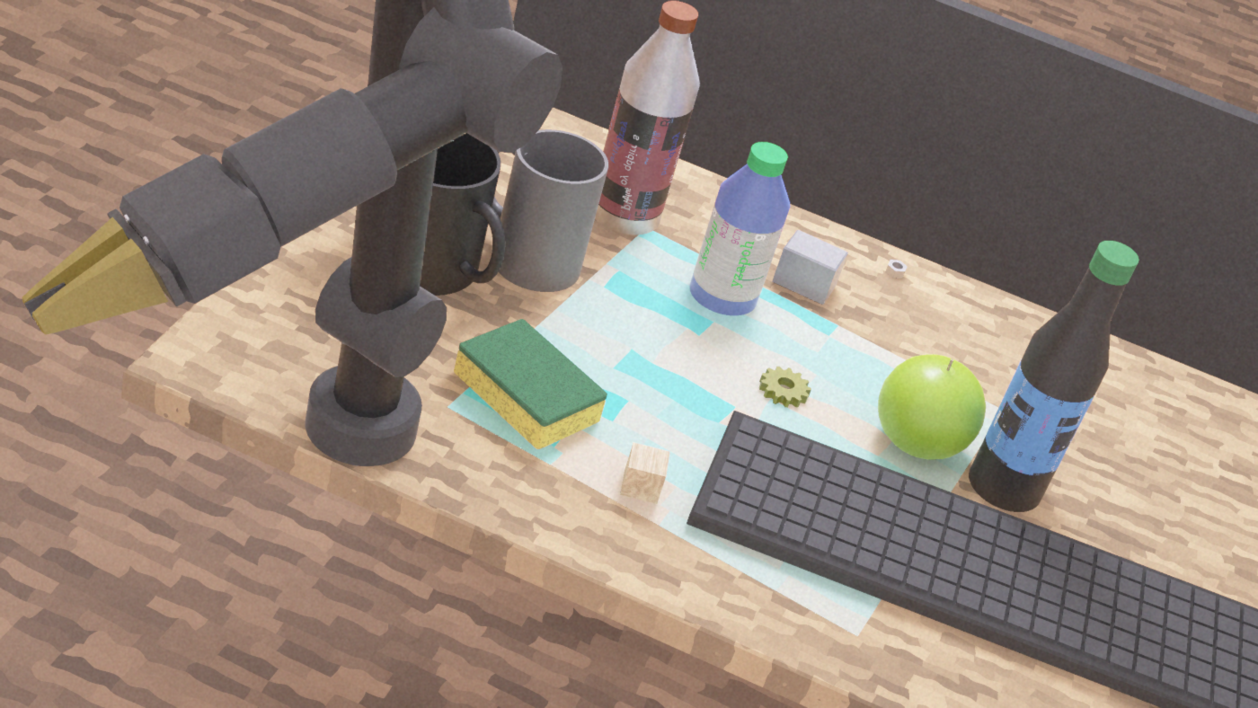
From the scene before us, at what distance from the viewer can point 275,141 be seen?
944 mm

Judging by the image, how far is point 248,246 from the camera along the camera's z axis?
3.047 feet

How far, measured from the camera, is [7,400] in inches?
87.88

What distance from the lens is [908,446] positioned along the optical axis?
55.56 inches

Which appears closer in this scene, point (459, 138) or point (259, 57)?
point (459, 138)

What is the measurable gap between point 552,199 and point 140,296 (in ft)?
1.811

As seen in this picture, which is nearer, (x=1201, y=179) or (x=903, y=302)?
(x=903, y=302)

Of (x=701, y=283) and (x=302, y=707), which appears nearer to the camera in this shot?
(x=701, y=283)

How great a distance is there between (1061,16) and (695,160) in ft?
6.742

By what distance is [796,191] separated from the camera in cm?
190.8

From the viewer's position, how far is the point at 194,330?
1363 mm

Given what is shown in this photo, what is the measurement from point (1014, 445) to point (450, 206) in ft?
1.531

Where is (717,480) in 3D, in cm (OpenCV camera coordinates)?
(6.5, 9.3, 134.5)

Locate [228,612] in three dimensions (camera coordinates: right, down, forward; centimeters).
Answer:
(-45.1, 29.1, 205.5)

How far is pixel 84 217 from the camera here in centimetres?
253.5

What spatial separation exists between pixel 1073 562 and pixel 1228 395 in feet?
1.102

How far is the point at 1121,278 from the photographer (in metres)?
1.292

